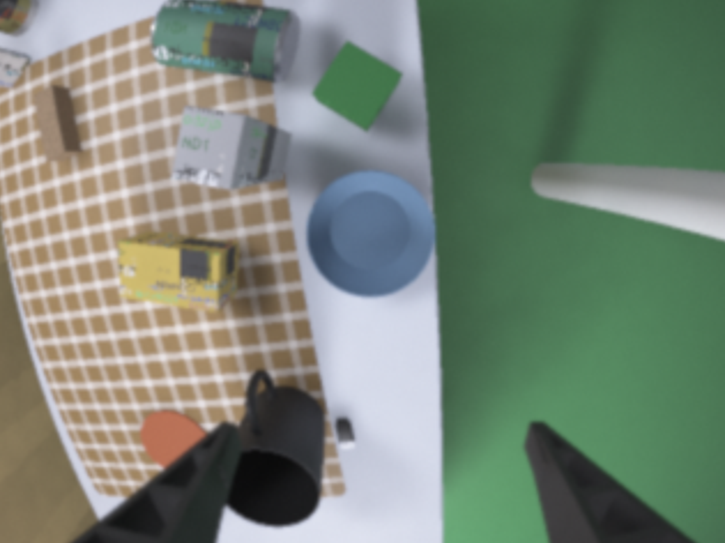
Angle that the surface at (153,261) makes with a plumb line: 90 deg
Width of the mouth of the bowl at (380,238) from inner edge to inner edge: 4.3 inches
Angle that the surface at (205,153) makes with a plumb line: 90 deg
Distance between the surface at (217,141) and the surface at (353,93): 5.5 inches
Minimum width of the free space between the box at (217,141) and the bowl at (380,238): 1.5 inches
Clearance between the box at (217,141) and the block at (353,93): 1.5 inches
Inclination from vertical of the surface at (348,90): 90 deg
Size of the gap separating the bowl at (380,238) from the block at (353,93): 1.4 inches
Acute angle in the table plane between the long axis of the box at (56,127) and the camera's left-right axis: 74 deg
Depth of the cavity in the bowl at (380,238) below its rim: 1.1 inches
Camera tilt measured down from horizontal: 76 deg
